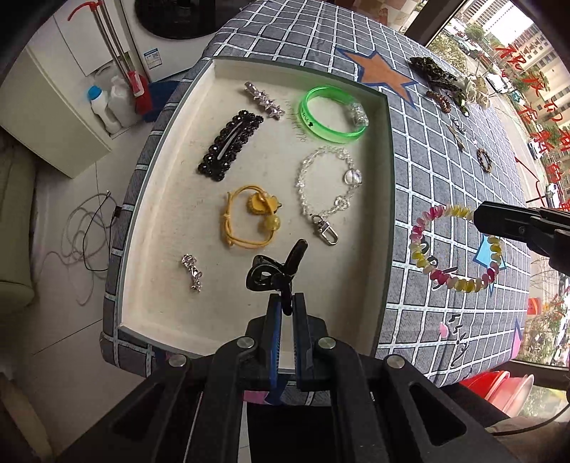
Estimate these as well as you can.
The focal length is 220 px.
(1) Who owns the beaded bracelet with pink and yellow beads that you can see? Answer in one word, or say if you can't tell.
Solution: Unknown
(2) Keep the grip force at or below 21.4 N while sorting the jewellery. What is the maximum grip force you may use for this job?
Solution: 21.4 N
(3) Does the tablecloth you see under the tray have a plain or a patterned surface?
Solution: The tablecloth is patterned, with a grid of lines and some star shapes.
(4) Need depth of point <243, 228> from the camera. (in inches) Format: JSON
Solution: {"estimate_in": 7.3}
(5) Please verify whether the lens is less than 4.6 inches from the tray at <386, 199>. Format: JSON
Solution: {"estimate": false}
(6) How far into the scene is point <204, 283>, counting from the camera in inches? Format: JSON
Solution: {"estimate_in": 6.9}
(7) Need depth of the spot at <275, 269> from the camera. (in inches) Format: JSON
Solution: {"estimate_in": 4.5}
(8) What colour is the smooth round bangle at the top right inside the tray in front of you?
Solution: Bright green
